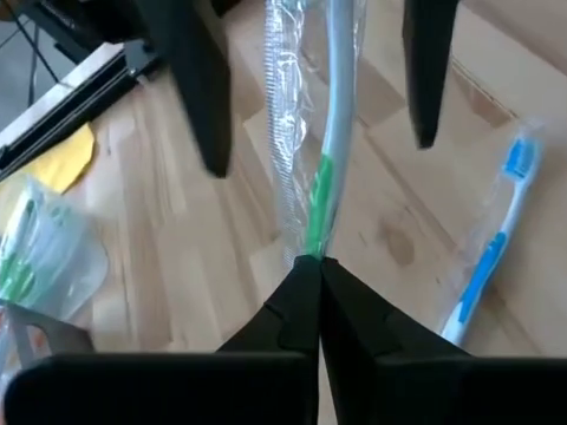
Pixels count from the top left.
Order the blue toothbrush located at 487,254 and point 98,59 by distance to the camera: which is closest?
The blue toothbrush located at 487,254

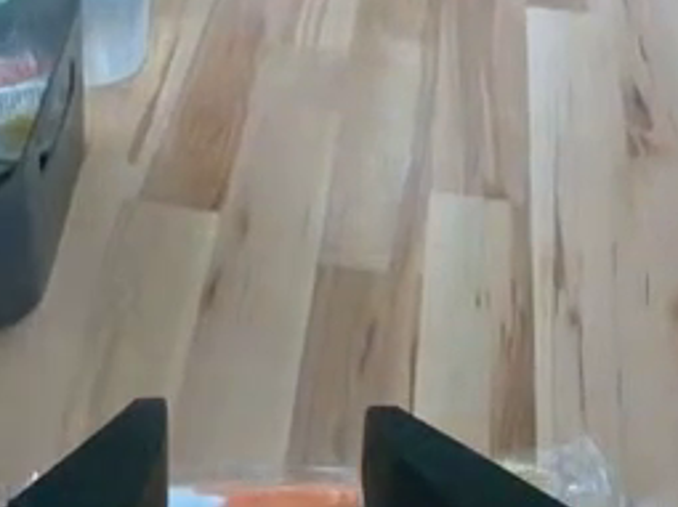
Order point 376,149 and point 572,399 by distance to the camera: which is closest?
Point 572,399

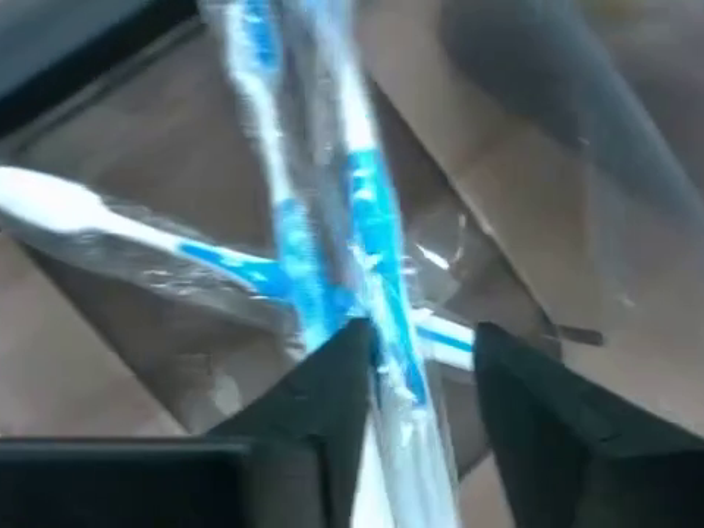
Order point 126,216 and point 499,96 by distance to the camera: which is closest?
Point 126,216

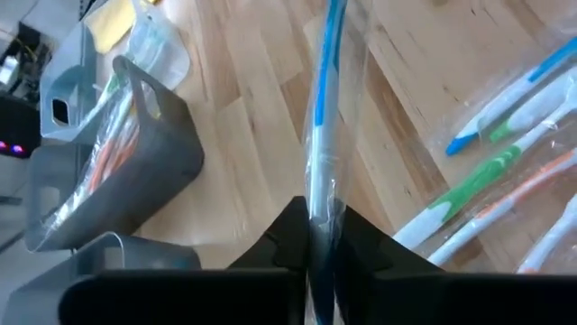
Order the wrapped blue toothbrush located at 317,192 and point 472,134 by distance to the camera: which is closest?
The wrapped blue toothbrush located at 317,192

